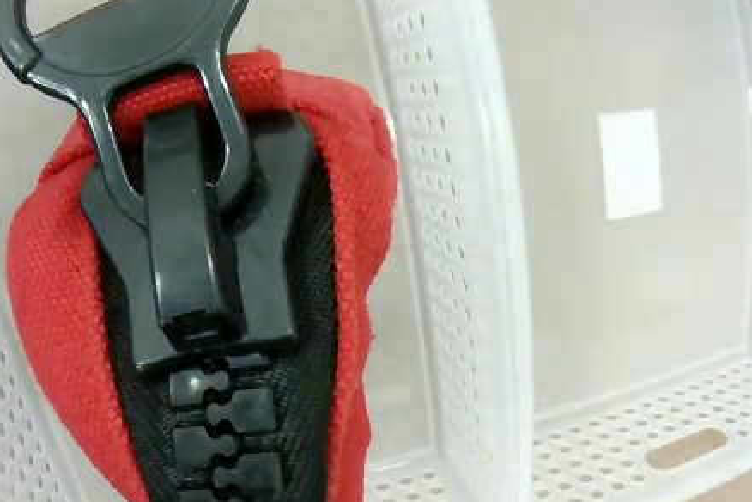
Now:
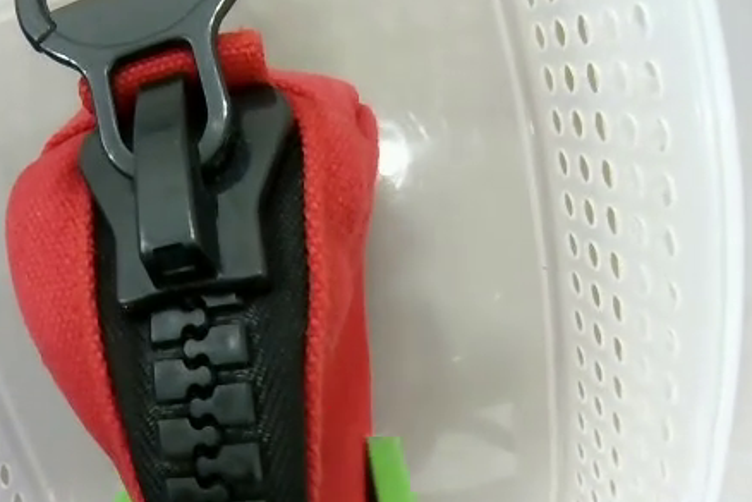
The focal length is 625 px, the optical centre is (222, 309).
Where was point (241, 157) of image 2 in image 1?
moved
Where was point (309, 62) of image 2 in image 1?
hidden
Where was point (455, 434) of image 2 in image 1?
hidden
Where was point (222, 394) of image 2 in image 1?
moved
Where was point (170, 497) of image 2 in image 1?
on the gripper
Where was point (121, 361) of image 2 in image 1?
on the gripper
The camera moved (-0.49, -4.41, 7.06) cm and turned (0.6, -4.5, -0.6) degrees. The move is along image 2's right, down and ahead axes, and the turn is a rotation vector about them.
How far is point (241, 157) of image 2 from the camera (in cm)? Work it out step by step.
Same point in image 1: it moved, so can't triangulate
Depth: about 8.7 cm
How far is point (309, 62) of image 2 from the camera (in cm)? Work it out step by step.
Same point in image 1: hidden, so can't triangulate
Depth: about 16.0 cm
